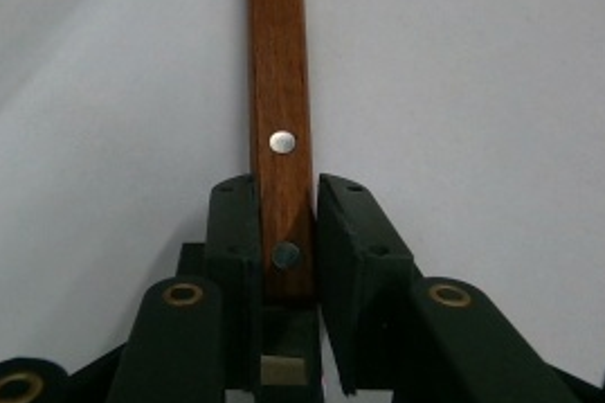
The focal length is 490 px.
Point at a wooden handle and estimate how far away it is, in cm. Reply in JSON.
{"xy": [280, 120], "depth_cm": 9.8}
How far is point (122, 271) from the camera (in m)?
0.109
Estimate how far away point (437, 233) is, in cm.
11.1
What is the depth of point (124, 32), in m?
0.138
